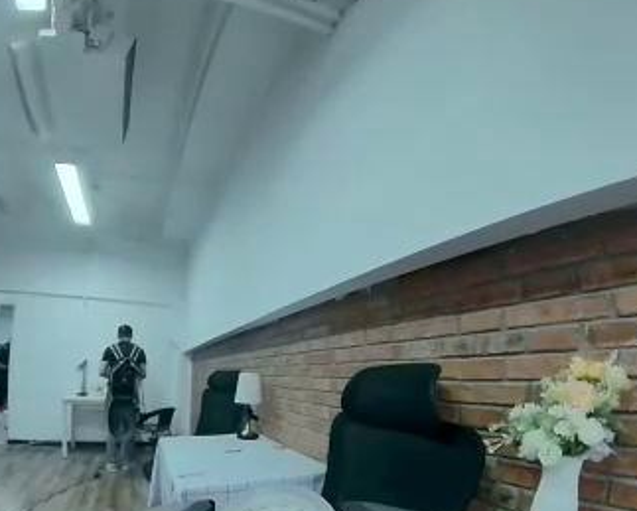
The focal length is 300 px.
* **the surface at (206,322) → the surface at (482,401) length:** 2.42 metres.
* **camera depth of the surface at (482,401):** 0.61 metres.
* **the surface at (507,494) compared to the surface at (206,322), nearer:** The surface at (507,494).
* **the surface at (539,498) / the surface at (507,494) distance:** 0.16 metres.
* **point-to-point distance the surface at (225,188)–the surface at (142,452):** 3.08 metres.
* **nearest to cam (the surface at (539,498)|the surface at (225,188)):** The surface at (539,498).
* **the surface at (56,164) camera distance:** 2.11 metres.
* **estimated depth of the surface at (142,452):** 2.58 metres.
